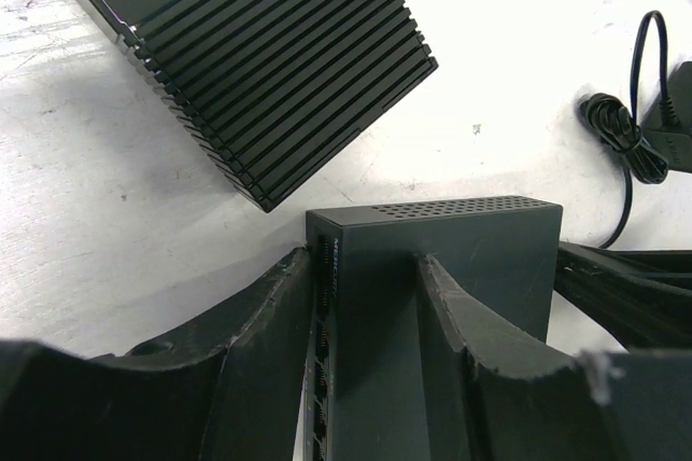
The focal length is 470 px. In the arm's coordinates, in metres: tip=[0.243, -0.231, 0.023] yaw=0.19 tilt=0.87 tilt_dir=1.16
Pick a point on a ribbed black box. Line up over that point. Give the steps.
Ribbed black box: pixel (264, 30)
Spot straight below the gripper: (364, 261)
Error right in the image ≈ -0.033 m
Error up in the image ≈ 0.065 m
Image right, in the arm's axes = (cos(yaw), sin(yaw)) = (cos(0.19), sin(0.19)) = (0.982, 0.189)
Image up, in the arm's axes = (-sin(yaw), cos(yaw)) = (-0.189, 0.982)
Move = error right * image right + error up * image up = -0.033 * (0.982, 0.189) + 0.065 * (-0.189, 0.982) = (-0.045, 0.058) m
Goal = tip + move = (0.243, -0.231) + (-0.045, 0.058) = (0.198, -0.173) m
Length of the move = sqrt((-0.045)^2 + 0.058^2) = 0.073 m
Already lined up (within 0.02 m)? 0.073 >= 0.02, so no
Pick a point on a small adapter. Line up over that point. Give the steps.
Small adapter: pixel (686, 133)
Spot straight below the gripper: (364, 261)
Error right in the image ≈ 0.169 m
Error up in the image ≈ 0.037 m
Image right, in the arm's axes = (cos(yaw), sin(yaw)) = (cos(0.19), sin(0.19)) = (0.982, 0.189)
Image up, in the arm's axes = (-sin(yaw), cos(yaw)) = (-0.189, 0.982)
Move = error right * image right + error up * image up = 0.169 * (0.982, 0.189) + 0.037 * (-0.189, 0.982) = (0.159, 0.068) m
Goal = tip + move = (0.243, -0.231) + (0.159, 0.068) = (0.402, -0.163) m
Length of the move = sqrt(0.159^2 + 0.068^2) = 0.173 m
Already lined up (within 0.02 m)? 0.173 >= 0.02, so no
